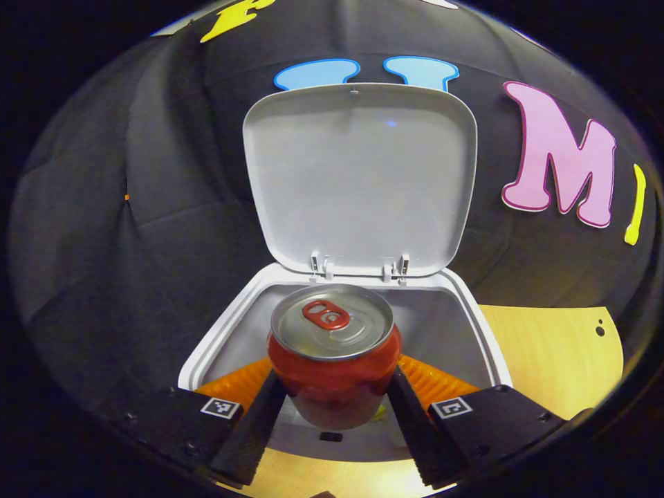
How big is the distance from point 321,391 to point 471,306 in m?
0.15

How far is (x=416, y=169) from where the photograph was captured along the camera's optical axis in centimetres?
15.8

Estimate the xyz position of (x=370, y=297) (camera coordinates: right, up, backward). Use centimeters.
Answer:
(1.9, -2.8, -10.7)

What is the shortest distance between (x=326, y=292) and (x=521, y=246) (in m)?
0.47

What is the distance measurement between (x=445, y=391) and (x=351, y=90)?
224 mm

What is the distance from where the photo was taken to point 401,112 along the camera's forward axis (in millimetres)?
130

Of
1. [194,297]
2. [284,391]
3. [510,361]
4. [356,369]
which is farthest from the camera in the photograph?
[194,297]

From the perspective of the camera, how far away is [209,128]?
0.40 meters

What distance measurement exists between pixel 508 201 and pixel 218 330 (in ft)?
1.58

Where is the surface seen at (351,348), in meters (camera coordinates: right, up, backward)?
(0.008, -0.048, -0.085)

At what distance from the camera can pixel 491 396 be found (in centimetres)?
5.5

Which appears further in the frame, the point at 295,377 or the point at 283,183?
the point at 283,183

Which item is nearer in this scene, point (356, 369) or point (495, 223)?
point (356, 369)

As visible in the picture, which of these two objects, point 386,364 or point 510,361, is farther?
point 510,361

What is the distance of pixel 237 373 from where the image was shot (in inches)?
4.01

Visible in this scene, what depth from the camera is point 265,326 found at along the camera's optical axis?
0.749 feet

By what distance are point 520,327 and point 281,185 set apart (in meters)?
0.65

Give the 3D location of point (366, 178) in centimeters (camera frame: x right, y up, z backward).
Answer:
(2.8, 6.7, -17.2)

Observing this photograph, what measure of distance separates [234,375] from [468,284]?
53.8 centimetres

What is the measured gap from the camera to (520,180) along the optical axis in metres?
0.27

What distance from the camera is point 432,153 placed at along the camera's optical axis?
0.479 feet

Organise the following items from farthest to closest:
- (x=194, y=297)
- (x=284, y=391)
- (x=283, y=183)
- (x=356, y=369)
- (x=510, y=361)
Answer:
(x=194, y=297)
(x=510, y=361)
(x=283, y=183)
(x=284, y=391)
(x=356, y=369)

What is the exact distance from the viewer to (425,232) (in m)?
0.19
